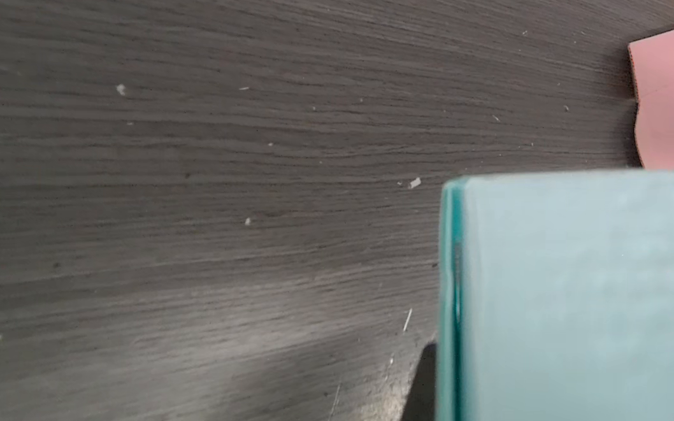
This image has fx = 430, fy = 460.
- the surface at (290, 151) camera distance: 18.1 centimetres
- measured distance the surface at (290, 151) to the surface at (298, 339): 6.8 centimetres
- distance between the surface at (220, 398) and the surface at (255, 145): 8.3 centimetres
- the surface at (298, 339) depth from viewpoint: 18.6 centimetres
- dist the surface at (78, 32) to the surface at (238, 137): 5.6 centimetres
